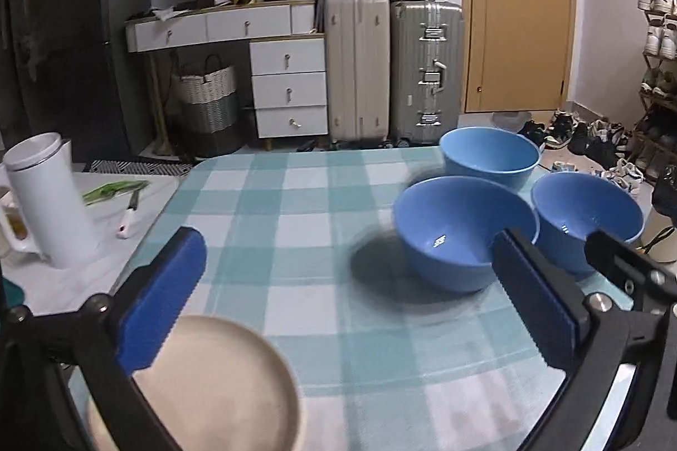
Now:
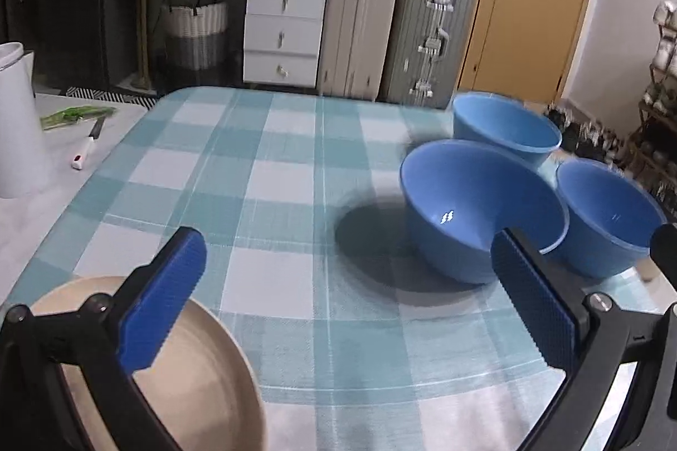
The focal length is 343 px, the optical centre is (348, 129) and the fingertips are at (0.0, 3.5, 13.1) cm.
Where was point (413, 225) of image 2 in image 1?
[408, 254]
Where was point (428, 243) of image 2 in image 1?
[422, 266]
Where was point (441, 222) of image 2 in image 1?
[433, 247]
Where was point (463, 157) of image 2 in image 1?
[448, 189]
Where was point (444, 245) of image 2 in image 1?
[436, 266]
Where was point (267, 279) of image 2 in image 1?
[299, 307]
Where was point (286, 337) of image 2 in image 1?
[316, 349]
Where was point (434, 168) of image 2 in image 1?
[424, 204]
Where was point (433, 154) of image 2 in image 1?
[421, 192]
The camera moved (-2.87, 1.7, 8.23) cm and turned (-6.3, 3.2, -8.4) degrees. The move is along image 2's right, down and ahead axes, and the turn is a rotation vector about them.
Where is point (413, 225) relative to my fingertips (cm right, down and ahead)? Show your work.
In image 1: (408, 254)
Lens distortion: small
Without the rotation = (408, 254) rotated by (6.3, -3.2, 8.4) degrees = (371, 218)
Parallax in x = 371 - 413 = -42 px
Pixels from centre = 371 - 348 = 23 px
Depth = (focal length * move right - pixels from centre * move ahead) / parallax = (343 * (-2.87) - 23 * 8.23) / (-42) = (-984.41 - 189.29) / (-42) = -1173.7 / (-42) = 27.9 cm
Right of the camera ~ 5.5 cm
Down from the camera ~ 8.1 cm
Offset = (right, down, depth) - fingertips = (5.5, 8.1, 27.9) - (0.0, 3.5, 13.1) = (5.5, 4.6, 14.8) cm
Between the fingers? no
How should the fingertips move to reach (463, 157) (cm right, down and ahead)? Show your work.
In image 1: (448, 189)
Lens distortion: small
Without the rotation = (448, 189) rotated by (6.3, -3.2, 8.4) degrees = (419, 162)
Parallax in x = 419 - 463 = -44 px
Pixels from centre = 419 - 348 = 71 px
Depth = (focal length * move right - pixels from centre * move ahead) / parallax = (343 * (-2.87) - 71 * 8.23) / (-44) = (-984.41 - 584.33) / (-44) = -1568.74 / (-44) = 35.7 cm
Right of the camera ~ 12.5 cm
Down from the camera ~ 3.0 cm
Offset = (right, down, depth) - fingertips = (12.5, 3.0, 35.7) - (0.0, 3.5, 13.1) = (12.5, -0.5, 22.6) cm
Between the fingers? no
